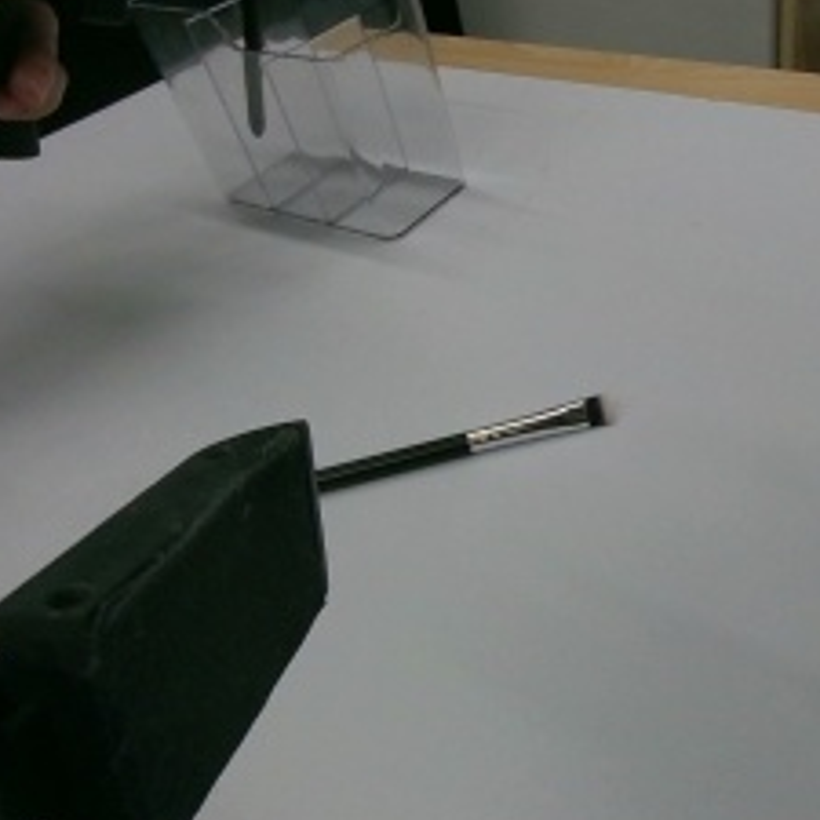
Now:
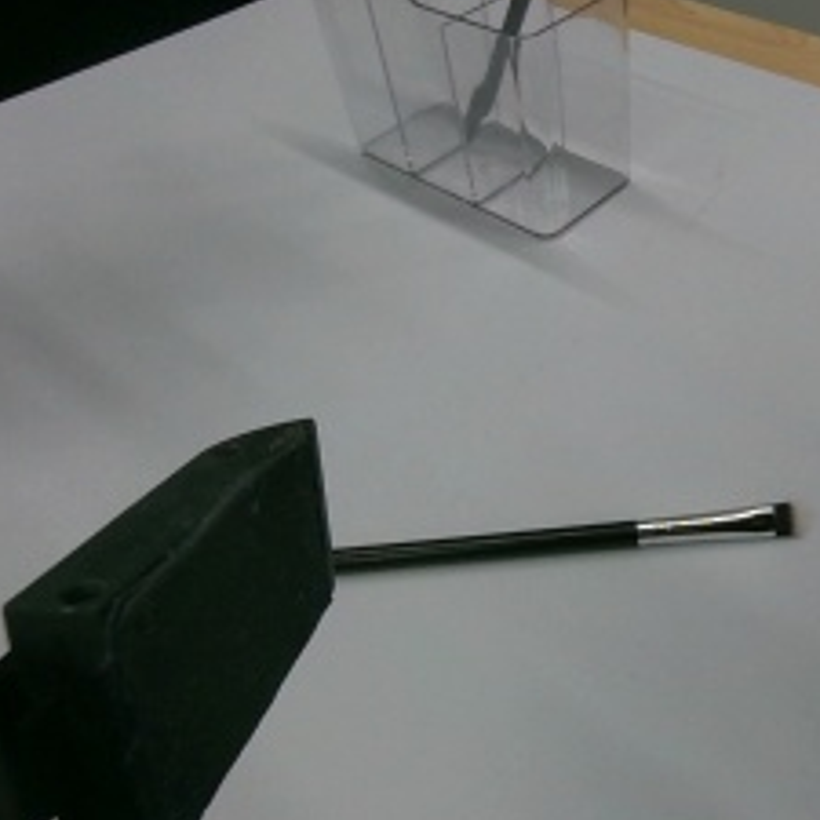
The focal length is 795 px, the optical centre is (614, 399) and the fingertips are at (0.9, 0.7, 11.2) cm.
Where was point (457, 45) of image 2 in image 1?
[292, 100]
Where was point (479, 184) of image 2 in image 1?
[331, 207]
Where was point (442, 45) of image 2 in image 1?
[279, 103]
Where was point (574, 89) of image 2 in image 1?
[404, 121]
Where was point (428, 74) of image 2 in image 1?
[278, 132]
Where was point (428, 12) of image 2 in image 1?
[259, 67]
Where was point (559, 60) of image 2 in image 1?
[387, 100]
